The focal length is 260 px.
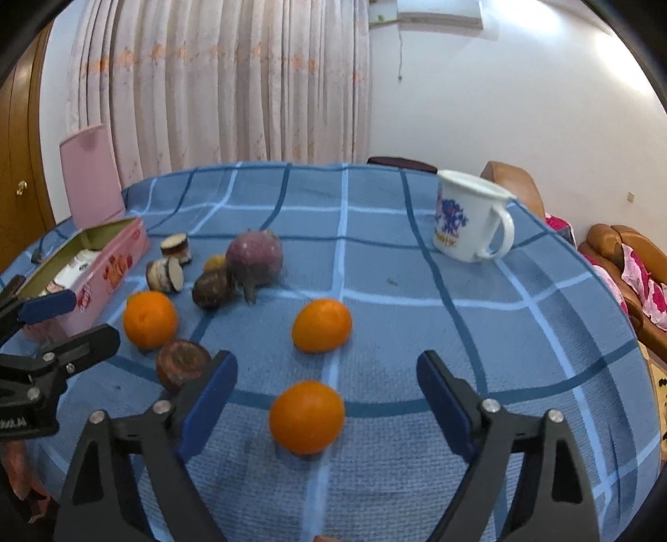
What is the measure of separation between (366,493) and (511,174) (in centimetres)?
149.2

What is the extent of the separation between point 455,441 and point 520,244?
1.064 feet

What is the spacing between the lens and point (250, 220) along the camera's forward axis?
1.134 ft

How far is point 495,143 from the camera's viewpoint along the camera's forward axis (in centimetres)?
165.1

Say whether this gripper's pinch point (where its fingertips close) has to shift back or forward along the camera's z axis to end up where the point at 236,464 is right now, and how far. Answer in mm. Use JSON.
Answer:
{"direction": "back", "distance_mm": 26}

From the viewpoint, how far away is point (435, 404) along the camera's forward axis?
0.275 feet

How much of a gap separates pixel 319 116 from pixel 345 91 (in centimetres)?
41.7

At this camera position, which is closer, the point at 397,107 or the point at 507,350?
the point at 507,350

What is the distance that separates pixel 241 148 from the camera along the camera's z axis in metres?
1.287

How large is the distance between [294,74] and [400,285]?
1.784 metres

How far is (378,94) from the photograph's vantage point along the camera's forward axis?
6.428 ft

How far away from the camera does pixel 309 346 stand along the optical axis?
0.524ft

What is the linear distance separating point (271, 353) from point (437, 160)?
2.526 m

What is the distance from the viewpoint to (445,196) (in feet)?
0.839

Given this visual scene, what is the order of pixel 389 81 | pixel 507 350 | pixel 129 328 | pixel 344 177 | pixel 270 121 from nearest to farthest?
pixel 129 328 < pixel 507 350 < pixel 344 177 < pixel 270 121 < pixel 389 81

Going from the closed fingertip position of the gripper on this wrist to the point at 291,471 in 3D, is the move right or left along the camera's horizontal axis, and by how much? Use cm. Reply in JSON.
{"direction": "left", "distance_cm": 1.8}

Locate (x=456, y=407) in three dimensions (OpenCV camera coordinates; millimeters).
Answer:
(42, 39, 68)

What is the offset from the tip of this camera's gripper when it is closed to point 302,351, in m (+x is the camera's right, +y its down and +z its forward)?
(-0.016, 0.007, 0.036)

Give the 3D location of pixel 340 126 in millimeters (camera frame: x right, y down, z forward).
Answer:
(126, -1370, 1886)

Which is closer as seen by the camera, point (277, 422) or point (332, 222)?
point (277, 422)

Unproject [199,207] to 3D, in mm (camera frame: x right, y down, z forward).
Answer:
(-220, -136, 391)

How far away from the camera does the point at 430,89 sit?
1.700 m

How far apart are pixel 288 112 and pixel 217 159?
24.54 inches

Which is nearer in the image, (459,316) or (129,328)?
(129,328)

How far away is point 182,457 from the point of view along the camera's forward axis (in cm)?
5.0

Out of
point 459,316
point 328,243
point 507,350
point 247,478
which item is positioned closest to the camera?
point 247,478

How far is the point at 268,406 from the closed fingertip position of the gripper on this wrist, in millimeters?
49
